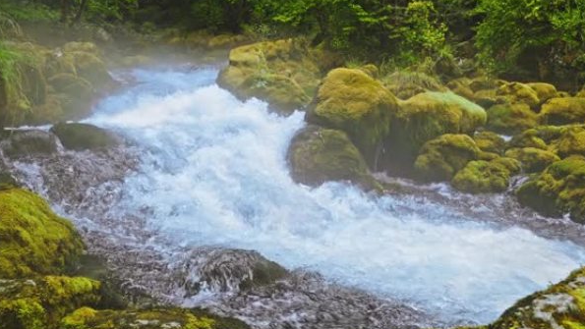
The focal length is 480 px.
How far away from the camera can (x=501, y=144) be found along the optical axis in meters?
13.1

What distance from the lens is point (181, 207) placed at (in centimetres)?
878

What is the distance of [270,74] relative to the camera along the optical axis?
14992mm

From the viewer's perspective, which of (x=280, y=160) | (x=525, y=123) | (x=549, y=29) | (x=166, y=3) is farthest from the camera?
(x=166, y=3)

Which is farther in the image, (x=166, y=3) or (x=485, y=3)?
(x=166, y=3)

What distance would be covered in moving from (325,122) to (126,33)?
18.0 meters

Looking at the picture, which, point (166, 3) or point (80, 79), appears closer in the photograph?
point (80, 79)

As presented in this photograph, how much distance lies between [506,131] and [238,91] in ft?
26.8

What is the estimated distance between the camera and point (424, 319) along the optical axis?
226 inches

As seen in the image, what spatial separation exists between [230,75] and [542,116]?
9.78 m

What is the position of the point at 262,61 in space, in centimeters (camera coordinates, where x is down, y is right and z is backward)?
(-354, -105, -1657)

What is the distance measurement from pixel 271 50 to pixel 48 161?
34.4ft

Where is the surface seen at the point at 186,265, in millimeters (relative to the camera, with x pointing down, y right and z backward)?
(1354, -1419, -6429)

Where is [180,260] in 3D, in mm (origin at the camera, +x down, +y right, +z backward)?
(1333, -1551, -6655)

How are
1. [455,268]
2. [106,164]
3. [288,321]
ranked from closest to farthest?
[288,321]
[455,268]
[106,164]

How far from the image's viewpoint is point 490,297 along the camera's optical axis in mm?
6478

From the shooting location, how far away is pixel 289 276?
6.52 meters

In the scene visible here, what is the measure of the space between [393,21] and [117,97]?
34.1 feet

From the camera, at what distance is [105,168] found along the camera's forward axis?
30.9 ft

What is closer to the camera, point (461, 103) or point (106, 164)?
point (106, 164)

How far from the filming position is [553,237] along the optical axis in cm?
909

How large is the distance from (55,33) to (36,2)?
116 cm

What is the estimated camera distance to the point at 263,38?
22.7 meters
